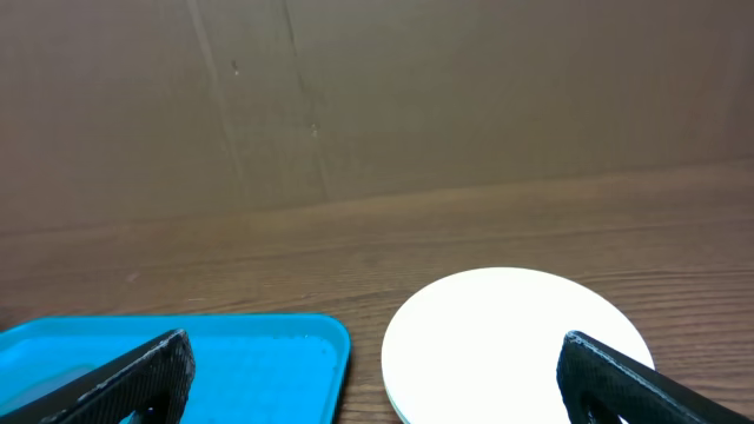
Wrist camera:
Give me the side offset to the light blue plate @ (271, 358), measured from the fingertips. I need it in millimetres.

left: 93

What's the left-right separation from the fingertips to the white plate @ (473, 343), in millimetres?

right: 81

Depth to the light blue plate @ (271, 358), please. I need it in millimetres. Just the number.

341

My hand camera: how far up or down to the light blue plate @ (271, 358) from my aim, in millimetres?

down: 191

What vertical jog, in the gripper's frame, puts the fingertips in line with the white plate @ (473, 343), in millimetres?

down: 160

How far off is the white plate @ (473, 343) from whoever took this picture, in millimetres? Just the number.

316

